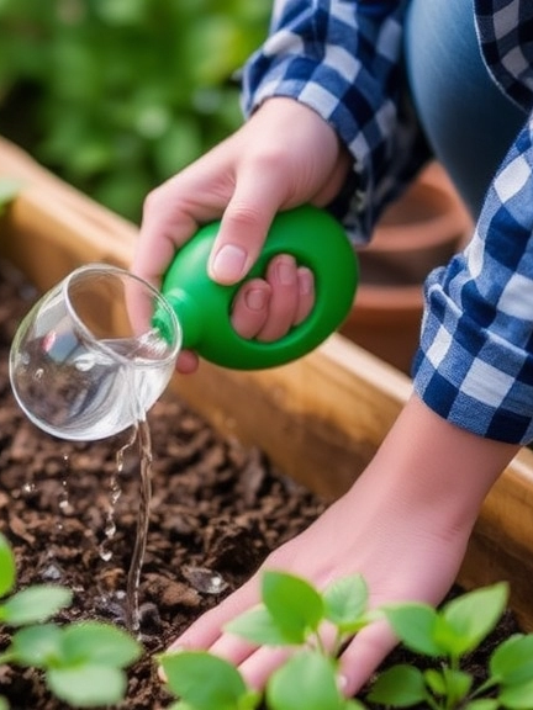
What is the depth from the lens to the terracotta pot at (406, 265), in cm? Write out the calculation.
Edges: (444, 172), (365, 350)
True size parallel to the image plane ~ 23.8 cm
Size in pixels = sqrt((444 - 365)**2 + (350 - 172)**2) = 195 px
Focal length ~ 1390 px
Depth = focal length * true size / size in pixels = 1390 * 23.8 / 195 = 169.7 cm
